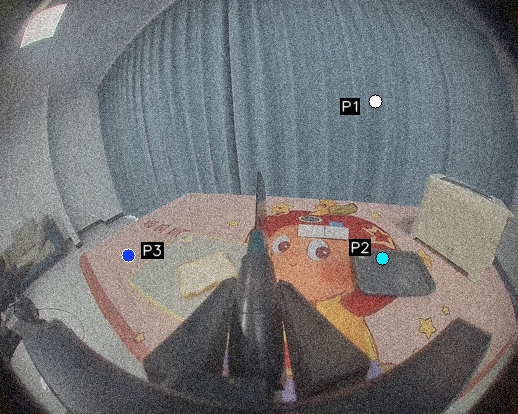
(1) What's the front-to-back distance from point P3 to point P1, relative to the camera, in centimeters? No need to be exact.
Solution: 33 centimetres.
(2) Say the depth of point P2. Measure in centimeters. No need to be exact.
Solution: 22 centimetres.
